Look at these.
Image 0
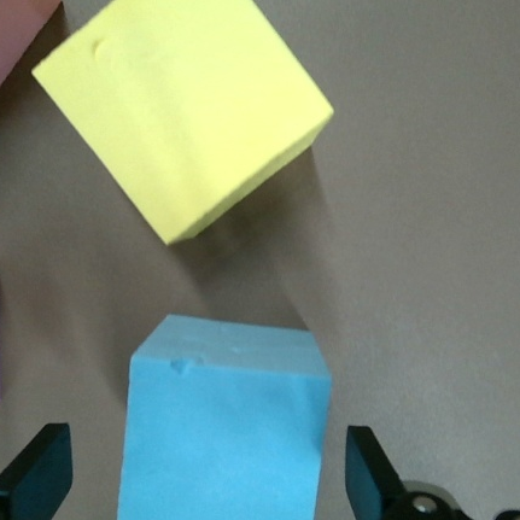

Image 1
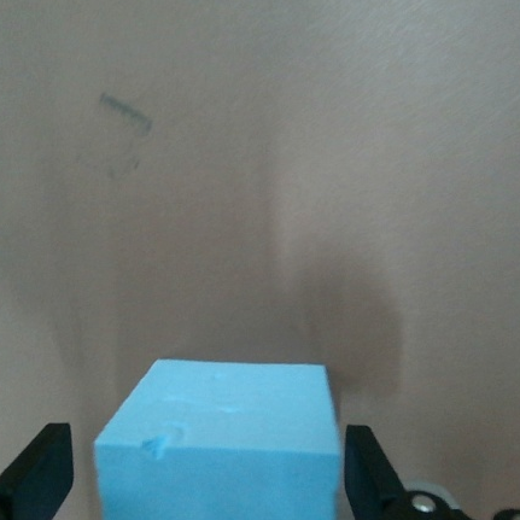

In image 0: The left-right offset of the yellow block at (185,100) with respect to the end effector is 0.4 cm to the left.
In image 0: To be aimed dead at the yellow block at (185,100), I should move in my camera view up.
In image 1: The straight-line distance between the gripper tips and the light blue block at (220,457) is 6.0 cm.
